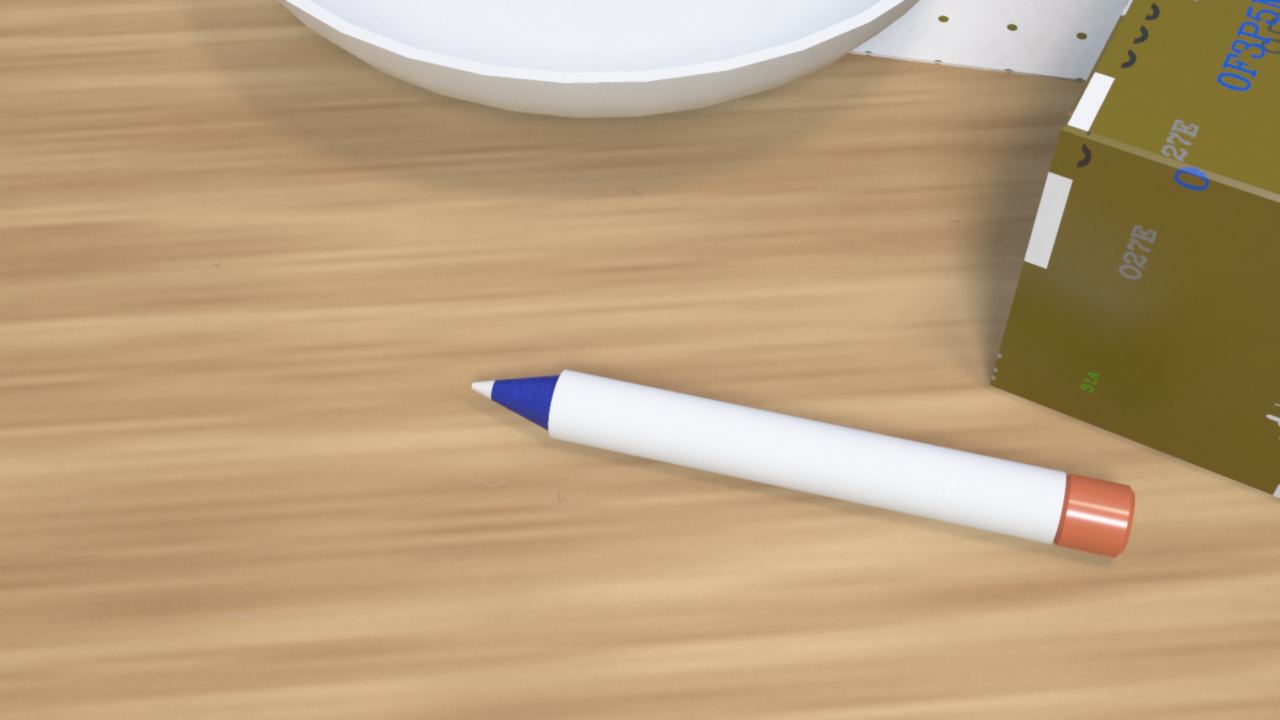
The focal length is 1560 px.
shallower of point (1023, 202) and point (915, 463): point (915, 463)
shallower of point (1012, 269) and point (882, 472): point (882, 472)
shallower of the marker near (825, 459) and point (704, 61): the marker near (825, 459)
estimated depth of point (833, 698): 0.272 m
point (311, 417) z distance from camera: 0.311 m
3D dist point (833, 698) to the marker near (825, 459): 0.044 m
